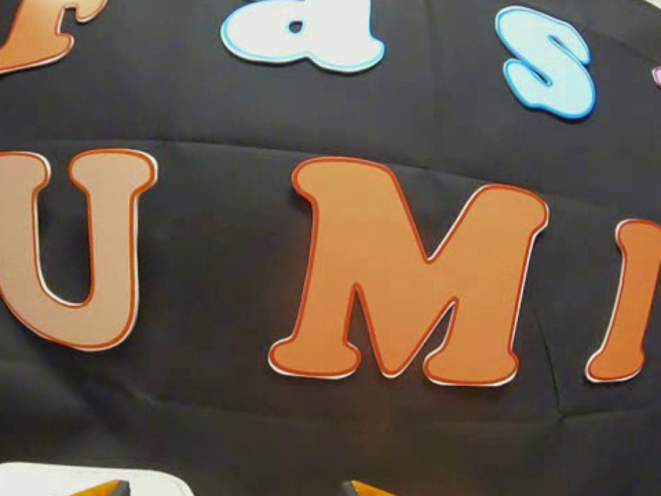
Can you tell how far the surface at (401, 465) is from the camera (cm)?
About 62.9cm from the camera.
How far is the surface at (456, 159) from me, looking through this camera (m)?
It's roughly 0.614m from the lens.
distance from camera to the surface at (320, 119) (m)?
About 0.598m from the camera.
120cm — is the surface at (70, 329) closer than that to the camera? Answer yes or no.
Yes
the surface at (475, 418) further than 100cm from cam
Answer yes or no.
No
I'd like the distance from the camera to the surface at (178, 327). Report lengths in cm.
Roughly 56.4cm from the viewpoint.
